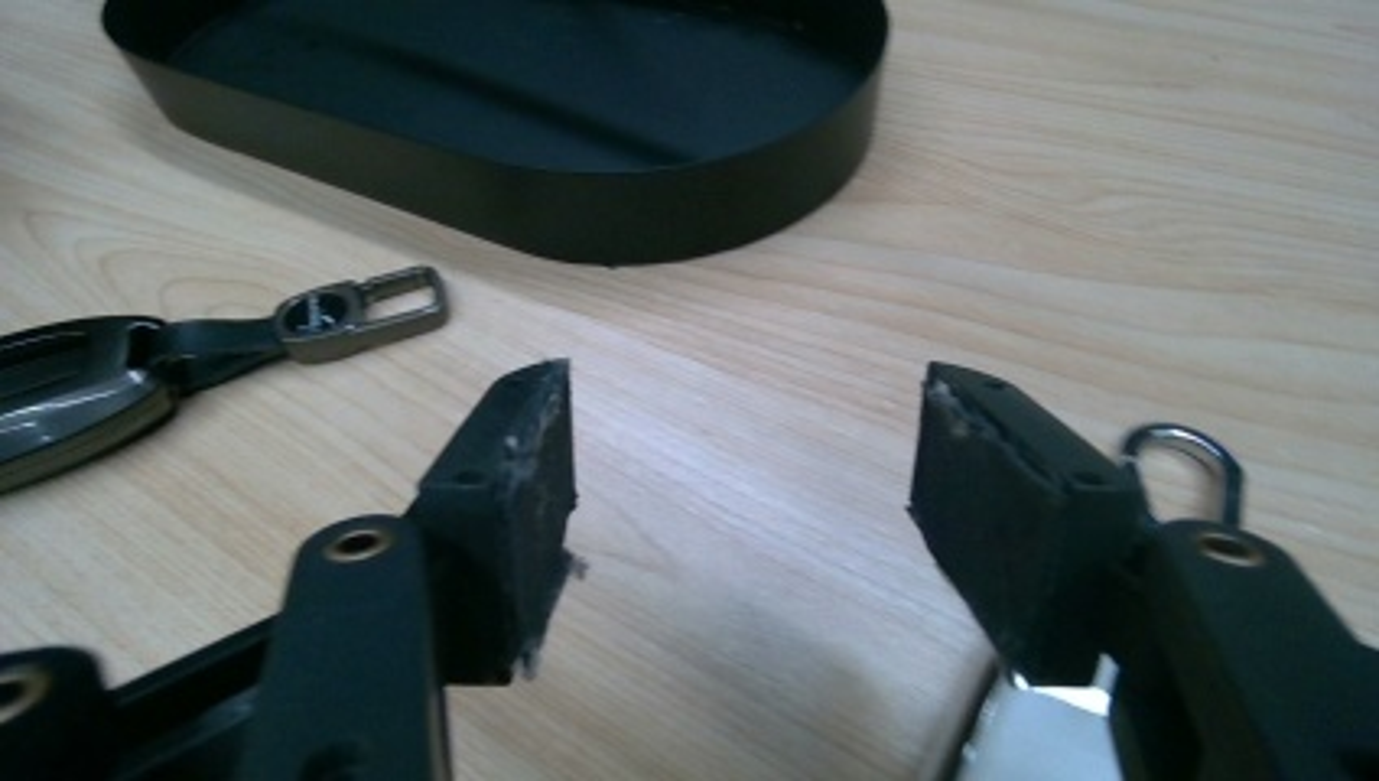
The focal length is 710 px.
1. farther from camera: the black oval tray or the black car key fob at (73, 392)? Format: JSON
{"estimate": "black oval tray"}
